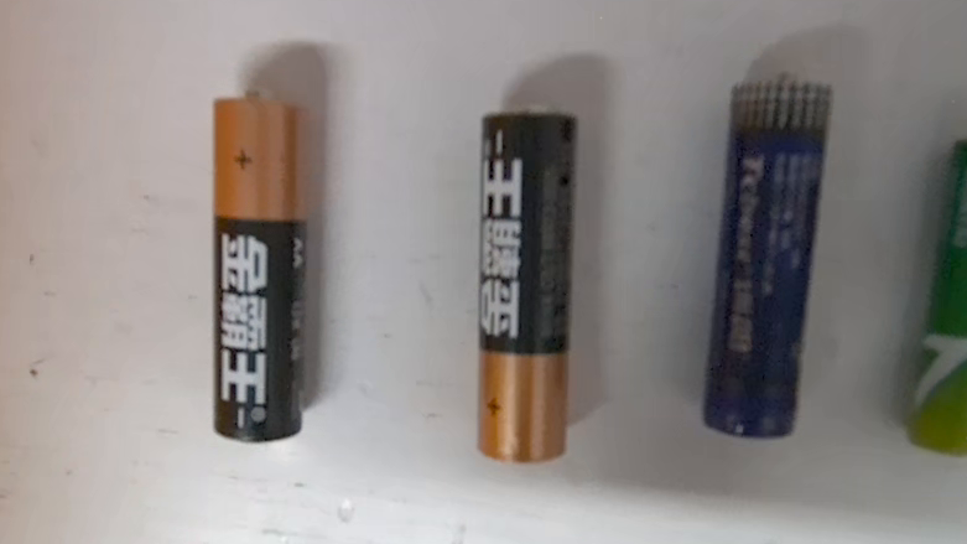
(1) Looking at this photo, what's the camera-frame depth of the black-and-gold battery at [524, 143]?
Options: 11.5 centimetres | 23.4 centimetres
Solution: 11.5 centimetres
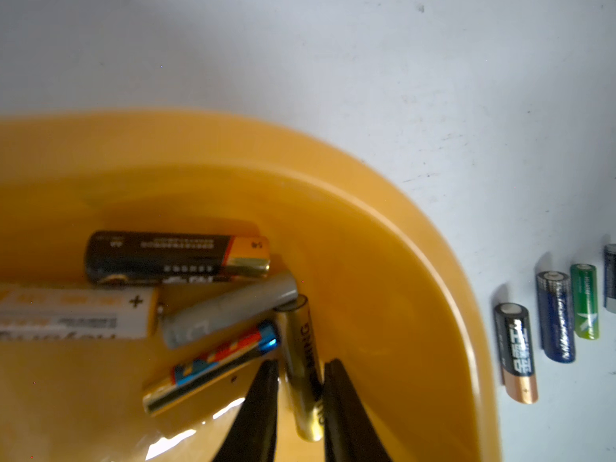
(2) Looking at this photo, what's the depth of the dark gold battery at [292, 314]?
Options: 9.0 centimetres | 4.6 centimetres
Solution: 9.0 centimetres
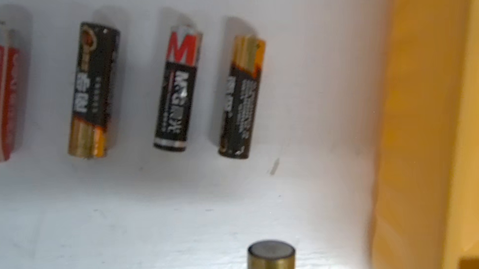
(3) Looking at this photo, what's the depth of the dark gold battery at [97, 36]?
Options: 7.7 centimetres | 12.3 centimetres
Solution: 12.3 centimetres
